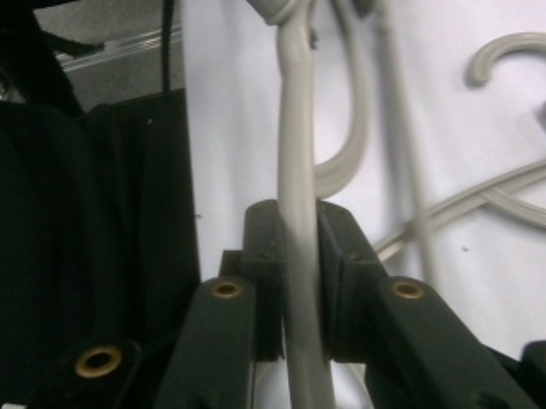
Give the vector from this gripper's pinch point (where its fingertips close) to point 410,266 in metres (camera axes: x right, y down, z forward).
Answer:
(0.062, 0.024, 0.070)

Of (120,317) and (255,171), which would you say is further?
(120,317)

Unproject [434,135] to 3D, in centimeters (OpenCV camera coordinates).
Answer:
(9.2, -4.0, 21.5)

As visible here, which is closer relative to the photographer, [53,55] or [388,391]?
[388,391]

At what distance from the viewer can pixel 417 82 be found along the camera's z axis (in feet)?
0.770

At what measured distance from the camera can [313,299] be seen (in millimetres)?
84

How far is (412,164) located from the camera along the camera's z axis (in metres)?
0.208

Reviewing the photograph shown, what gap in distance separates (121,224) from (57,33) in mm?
1502

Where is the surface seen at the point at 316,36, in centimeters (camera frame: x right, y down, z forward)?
(3.1, -11.9, 26.3)

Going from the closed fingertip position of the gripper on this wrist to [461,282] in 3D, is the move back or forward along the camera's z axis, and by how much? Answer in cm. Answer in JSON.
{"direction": "forward", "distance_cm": 6.4}

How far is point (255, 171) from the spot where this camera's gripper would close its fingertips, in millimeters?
113

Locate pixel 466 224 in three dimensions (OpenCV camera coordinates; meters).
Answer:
(0.097, 0.010, 0.189)

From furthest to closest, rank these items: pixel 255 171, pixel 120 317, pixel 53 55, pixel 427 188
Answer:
pixel 53 55, pixel 120 317, pixel 255 171, pixel 427 188

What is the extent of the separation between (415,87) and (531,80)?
0.214ft

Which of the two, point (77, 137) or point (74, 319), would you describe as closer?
point (74, 319)

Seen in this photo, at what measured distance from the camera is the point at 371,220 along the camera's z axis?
0.197m

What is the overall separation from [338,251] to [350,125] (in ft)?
0.538

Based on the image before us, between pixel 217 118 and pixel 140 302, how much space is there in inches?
5.50

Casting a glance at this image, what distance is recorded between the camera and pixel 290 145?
0.312 ft

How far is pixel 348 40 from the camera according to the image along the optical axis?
0.845ft

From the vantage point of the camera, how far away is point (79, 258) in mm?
252

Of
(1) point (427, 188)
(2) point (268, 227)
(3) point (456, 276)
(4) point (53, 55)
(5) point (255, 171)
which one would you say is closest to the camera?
(2) point (268, 227)

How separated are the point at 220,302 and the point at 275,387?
0.393ft

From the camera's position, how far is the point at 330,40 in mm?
263

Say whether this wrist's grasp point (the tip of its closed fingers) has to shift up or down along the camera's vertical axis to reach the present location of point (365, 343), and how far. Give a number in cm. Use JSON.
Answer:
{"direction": "down", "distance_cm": 2.1}

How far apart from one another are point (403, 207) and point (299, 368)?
5.40 inches

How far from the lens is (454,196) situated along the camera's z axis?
7.55 inches
